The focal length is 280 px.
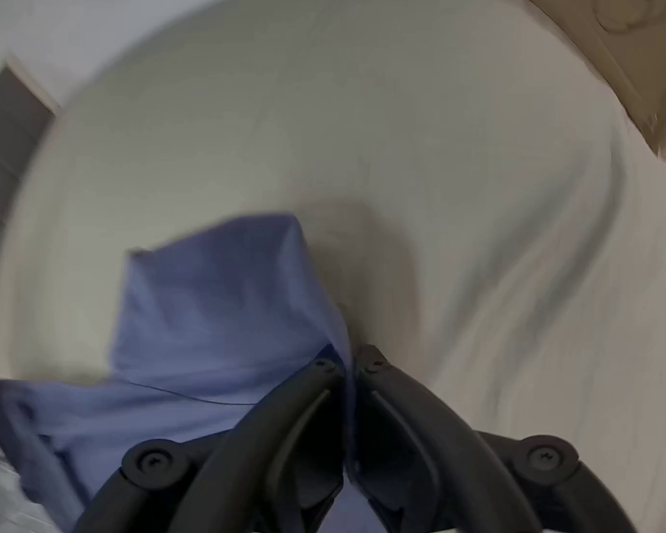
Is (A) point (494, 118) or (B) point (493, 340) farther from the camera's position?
(A) point (494, 118)

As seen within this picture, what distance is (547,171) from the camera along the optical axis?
14.3 cm

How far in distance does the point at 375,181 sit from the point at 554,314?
13.7cm

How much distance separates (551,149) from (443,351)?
162 millimetres

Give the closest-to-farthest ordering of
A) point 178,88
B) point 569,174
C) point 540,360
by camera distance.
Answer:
point 540,360 < point 569,174 < point 178,88

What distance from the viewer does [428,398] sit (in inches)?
2.87

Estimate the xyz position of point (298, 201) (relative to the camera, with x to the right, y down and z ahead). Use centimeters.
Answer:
(-2.3, -4.3, 17.8)

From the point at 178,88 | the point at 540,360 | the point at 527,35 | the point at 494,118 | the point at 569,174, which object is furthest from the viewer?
the point at 178,88

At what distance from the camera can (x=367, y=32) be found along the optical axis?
8.80 inches

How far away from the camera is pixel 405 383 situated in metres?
0.082

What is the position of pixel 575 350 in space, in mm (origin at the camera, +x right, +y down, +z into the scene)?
(135, 53, 112)

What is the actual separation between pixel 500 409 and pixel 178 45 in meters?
0.637

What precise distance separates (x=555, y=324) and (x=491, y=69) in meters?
0.221

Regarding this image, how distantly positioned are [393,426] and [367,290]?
88 mm

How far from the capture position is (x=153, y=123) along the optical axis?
0.260 metres

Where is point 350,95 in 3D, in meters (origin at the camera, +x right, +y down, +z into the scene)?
(0.014, -0.140, 0.196)

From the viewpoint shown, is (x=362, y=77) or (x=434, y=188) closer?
(x=434, y=188)

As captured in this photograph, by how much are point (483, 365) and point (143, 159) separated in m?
0.352

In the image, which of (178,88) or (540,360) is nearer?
(540,360)

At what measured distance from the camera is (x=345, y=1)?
0.860ft

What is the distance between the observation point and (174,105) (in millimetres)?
259

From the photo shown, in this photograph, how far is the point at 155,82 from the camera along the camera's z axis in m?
0.304

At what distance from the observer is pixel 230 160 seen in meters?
0.204
